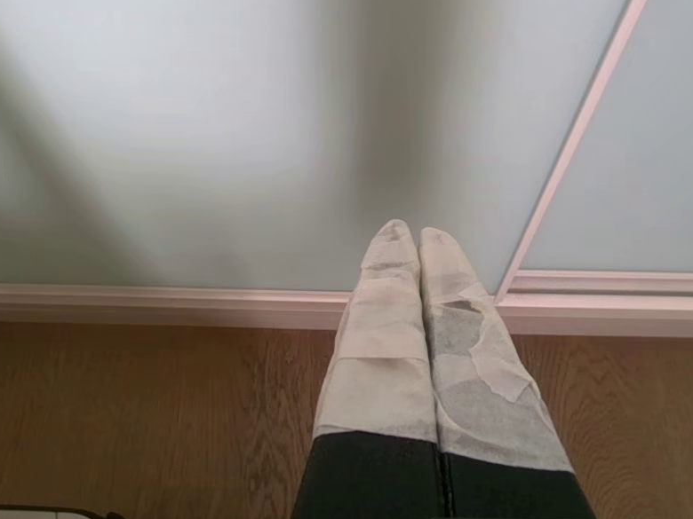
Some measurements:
The straight-line distance between the surface at (508, 300) and the wood floor seen at (54, 398) is 636 millimetres.
Of the surface at (568, 295) and the surface at (435, 142), the one sitting further away is the surface at (568, 295).
Relative to the camera, the bottom rail seen at (145, 302) sits at a depth of 796 millimetres.
The wood floor seen at (54, 398) appears at a camera distance of 786 millimetres.
As far as I can tell, the surface at (508, 300) is 768 millimetres from the camera.
Depth-wise, of the surface at (219, 491) and the surface at (603, 158), the nearer is the surface at (603, 158).
